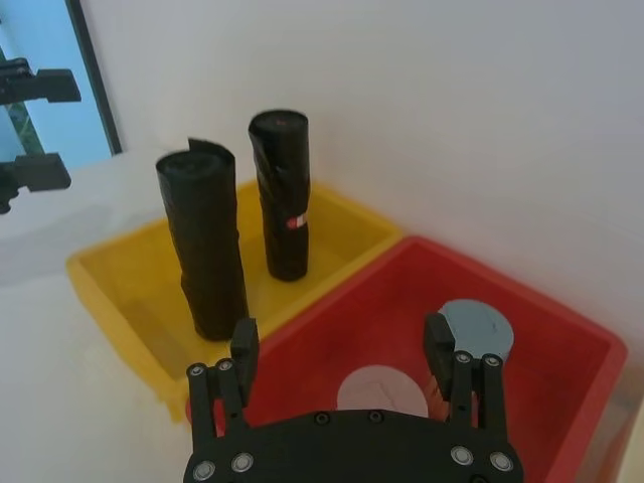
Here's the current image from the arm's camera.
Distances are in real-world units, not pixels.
line length pixel (131, 194) to pixel (224, 118): 6.5 inches.
line length pixel (331, 213) to pixel (503, 56): 8.1 inches.
line length pixel (388, 183) to pixel (408, 421): 10.8 inches.
farthest of pixel (331, 213) and pixel (224, 118): Pixel (224, 118).
farther from viewpoint pixel (503, 56) vs pixel (408, 421): Pixel (503, 56).
pixel (131, 194) minus pixel (286, 271) depth: 5.5 inches.
pixel (388, 183) camera distance: 14.4 inches.
